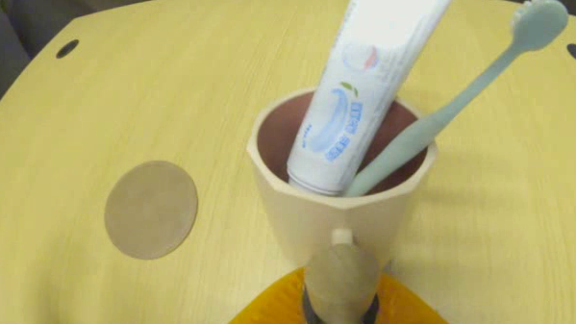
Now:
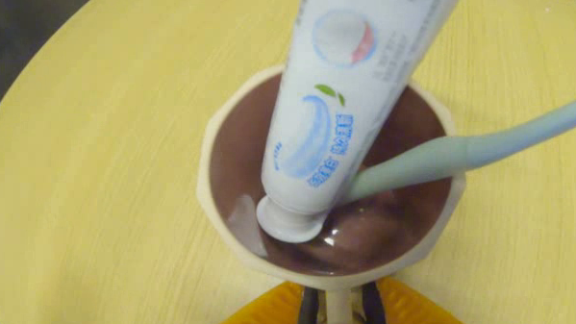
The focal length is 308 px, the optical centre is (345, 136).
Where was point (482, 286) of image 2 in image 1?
[500, 254]
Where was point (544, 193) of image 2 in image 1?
[529, 168]
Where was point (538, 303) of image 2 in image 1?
[554, 259]
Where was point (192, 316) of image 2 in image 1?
out of view
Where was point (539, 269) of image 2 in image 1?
[545, 231]
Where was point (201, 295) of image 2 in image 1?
hidden
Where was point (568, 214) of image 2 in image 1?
[555, 182]
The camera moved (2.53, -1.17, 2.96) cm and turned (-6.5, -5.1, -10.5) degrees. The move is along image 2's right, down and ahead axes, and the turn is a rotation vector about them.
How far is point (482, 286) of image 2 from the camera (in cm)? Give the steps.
Match in image 1: (500, 254)
Lens distortion: too large to triangulate
Estimated depth ≈ 16.0 cm
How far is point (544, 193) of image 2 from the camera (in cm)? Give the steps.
Match in image 1: (529, 168)
Lens distortion: too large to triangulate
Estimated depth ≈ 19.1 cm
